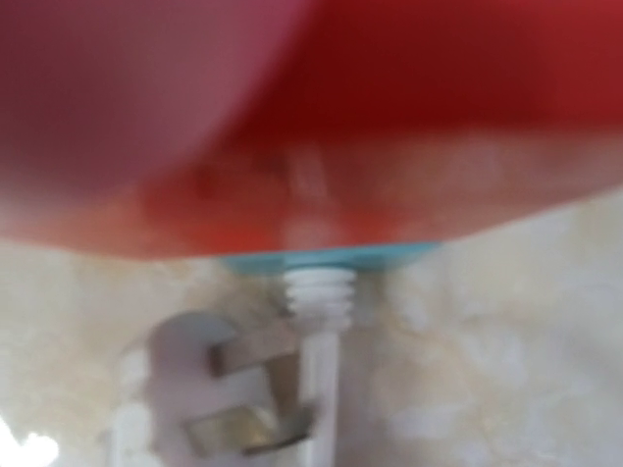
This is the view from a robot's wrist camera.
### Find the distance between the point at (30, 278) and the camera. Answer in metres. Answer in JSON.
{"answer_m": 0.108}

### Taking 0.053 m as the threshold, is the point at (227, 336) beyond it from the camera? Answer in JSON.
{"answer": true}

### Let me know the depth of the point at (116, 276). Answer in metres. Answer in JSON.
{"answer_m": 0.108}

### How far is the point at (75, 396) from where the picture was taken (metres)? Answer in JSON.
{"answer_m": 0.104}

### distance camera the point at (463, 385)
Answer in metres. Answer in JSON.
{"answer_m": 0.104}

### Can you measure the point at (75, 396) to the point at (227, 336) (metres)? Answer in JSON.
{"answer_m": 0.042}

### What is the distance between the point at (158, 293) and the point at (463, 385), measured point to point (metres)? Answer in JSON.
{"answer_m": 0.070}

